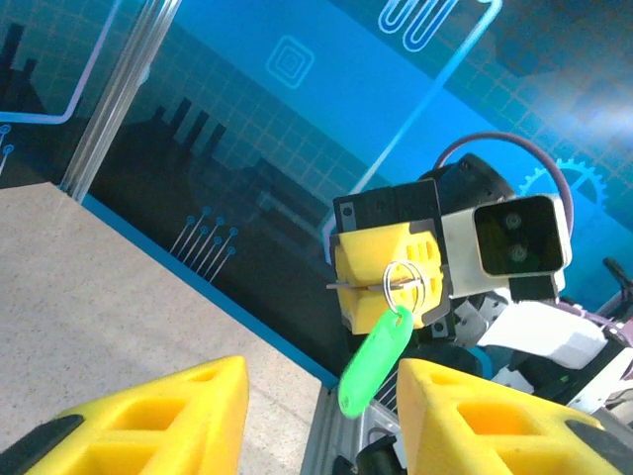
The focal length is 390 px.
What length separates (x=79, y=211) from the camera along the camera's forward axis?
768 millimetres

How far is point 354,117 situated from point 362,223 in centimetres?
51.9

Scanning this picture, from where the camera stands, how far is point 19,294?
1.771 ft

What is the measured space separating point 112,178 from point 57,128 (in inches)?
5.95

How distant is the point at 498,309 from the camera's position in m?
0.35

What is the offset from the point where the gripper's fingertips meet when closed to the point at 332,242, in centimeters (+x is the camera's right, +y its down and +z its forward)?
(0.8, -3.1, 12.0)

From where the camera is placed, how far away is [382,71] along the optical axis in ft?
2.25

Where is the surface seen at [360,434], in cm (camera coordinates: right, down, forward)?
(8.5, 38.1, 73.7)

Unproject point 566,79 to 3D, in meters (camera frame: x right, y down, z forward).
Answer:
(0.421, -0.265, 0.642)

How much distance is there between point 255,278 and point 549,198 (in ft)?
2.29

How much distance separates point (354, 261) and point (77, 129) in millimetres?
793

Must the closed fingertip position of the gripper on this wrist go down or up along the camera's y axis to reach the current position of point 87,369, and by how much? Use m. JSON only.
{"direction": "down", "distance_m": 0.144}

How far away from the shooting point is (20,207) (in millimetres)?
677

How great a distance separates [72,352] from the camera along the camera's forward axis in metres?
0.52

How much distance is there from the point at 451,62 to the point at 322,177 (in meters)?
0.30

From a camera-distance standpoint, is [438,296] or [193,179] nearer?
[438,296]

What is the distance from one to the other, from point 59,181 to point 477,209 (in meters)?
0.88

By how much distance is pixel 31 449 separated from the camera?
0.06 meters

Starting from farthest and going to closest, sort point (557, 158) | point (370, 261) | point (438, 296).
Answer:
point (557, 158) → point (438, 296) → point (370, 261)

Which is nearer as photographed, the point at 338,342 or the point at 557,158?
the point at 557,158

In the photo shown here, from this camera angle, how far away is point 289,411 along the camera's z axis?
2.216ft

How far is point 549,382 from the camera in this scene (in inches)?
18.00

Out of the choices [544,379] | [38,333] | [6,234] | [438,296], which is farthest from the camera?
[6,234]

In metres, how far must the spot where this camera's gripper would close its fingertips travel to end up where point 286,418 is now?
0.63

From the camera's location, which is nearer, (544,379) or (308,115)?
(544,379)

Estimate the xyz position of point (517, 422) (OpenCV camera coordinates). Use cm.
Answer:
(3.5, 3.2, 6.6)

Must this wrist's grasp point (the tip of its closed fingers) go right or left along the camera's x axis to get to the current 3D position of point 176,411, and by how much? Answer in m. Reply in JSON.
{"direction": "left", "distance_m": 0.027}
